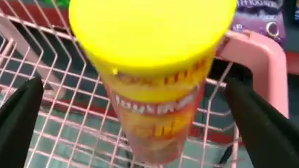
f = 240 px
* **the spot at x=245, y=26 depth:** 49.0 cm
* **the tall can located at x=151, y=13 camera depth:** 10.6 cm
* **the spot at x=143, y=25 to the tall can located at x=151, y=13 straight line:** 0.7 cm
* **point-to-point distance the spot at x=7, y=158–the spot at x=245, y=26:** 49.5 cm
